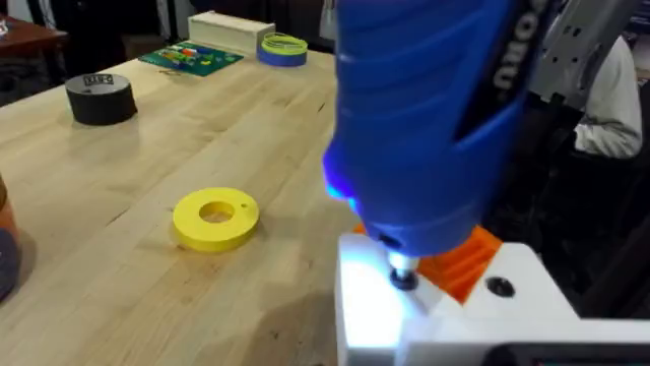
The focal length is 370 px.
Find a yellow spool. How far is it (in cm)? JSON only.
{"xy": [204, 235], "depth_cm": 36.7}
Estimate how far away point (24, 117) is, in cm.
54.1
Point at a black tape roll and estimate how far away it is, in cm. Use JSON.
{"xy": [100, 93], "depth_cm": 53.3}
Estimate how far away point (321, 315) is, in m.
0.33
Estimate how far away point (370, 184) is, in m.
0.12
